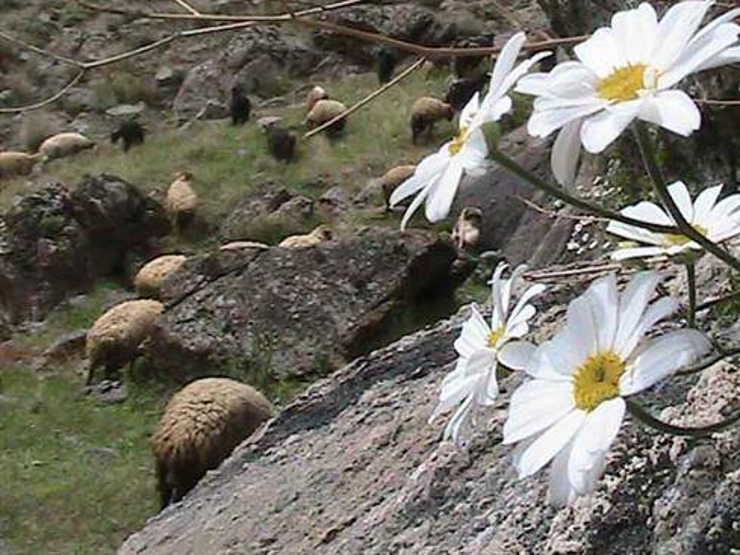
Tell me the distance between the camera and the white petal located at x=593, y=445.
15.2 inches or so.
In this image, is the white daisy flower located at x=631, y=79 over 30 inches away from the camera? Yes or no?
no
From this vantage point, how far off is point x=575, y=387?
The camera is 16.1 inches from point x=575, y=387.
What's the depth to the flower stem located at x=572, y=198?
I'd say 16.2 inches.
how far away is point x=584, y=409 from the camera in this shot
It's about 15.9 inches away.
How much distance separates the camera from point x=548, y=393?
It's 16.3 inches away.
If I drew a straight line from the white petal located at x=593, y=445 to the white daisy flower located at x=631, y=79, how long would it be?
My estimate is 3.2 inches.
